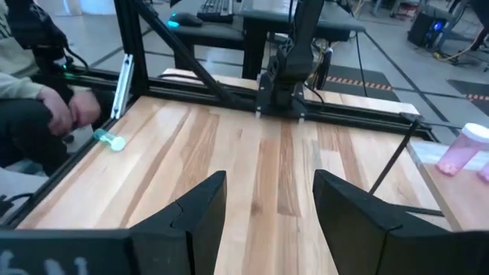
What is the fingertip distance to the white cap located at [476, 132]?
28.1 cm

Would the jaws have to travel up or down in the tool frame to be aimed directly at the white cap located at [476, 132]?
down

